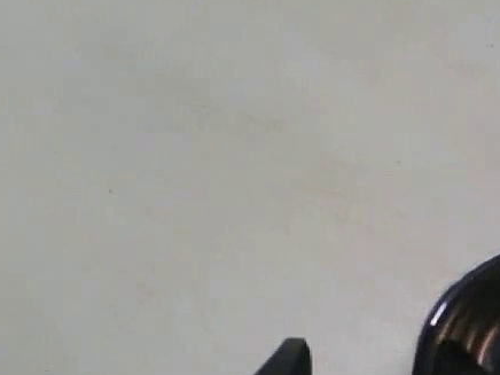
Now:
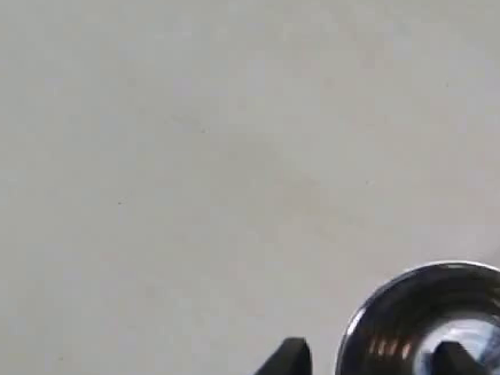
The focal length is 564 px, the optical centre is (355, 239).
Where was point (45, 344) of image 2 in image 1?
[28, 353]
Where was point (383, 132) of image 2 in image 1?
[426, 101]
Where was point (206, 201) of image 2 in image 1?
[214, 185]
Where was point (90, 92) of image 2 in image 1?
[76, 59]
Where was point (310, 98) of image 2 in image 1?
[336, 62]
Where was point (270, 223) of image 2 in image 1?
[290, 211]
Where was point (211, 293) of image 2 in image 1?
[221, 293]
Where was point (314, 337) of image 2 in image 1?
[346, 347]
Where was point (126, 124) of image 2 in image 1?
[119, 96]
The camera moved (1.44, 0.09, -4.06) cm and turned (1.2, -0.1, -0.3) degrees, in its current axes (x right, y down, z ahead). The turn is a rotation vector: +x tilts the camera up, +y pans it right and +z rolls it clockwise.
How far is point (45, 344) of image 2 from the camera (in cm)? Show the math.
In image 1: (28, 353)
Lens distortion: small
Without the rotation = (28, 353) rotated by (-1.2, 0.1, 0.3) degrees = (27, 364)
Shift in y = 364 - 344 = 20 px
Pixels from centre = 364 - 239 = 125 px
Depth = (focal length * move down - pixels from centre * move ahead) / shift = (564 * 0.09 - 125 * (-4.06)) / 20 = (50.76 - (-507.5)) / 20 = 558.26 / 20 = 27.9 cm
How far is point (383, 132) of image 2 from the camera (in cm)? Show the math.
In image 1: (426, 101)
Lens distortion: small
Without the rotation = (426, 101) rotated by (-1.2, 0.1, 0.3) degrees = (427, 114)
Shift in x = 427 - 383 = 44 px
Pixels from centre = 427 - 355 = 72 px
Depth = (focal length * move right - pixels from centre * move ahead) / shift = (564 * 1.44 - 72 * (-4.06)) / 44 = (812.16 - (-292.32)) / 44 = 1104.48 / 44 = 25.1 cm
